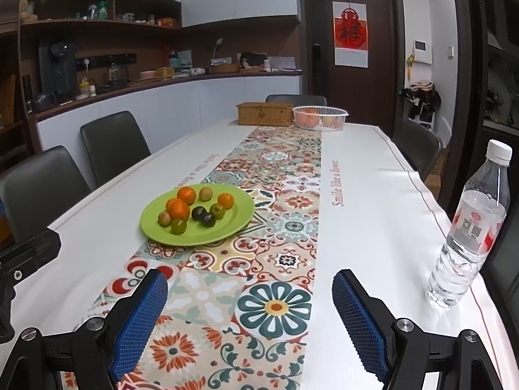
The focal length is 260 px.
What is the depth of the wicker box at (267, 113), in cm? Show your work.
Actual span ≈ 26.3 cm
Opposite edges: (237, 113), (292, 114)
Span in the image = √((292 − 237)² + (114 − 113)²) = 55 px
Depth = focal length × actual span / span in the image = 260 × 26.3 / 55 = 124.3 cm
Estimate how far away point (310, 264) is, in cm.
36.7
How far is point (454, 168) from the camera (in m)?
1.53
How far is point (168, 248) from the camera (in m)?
0.41
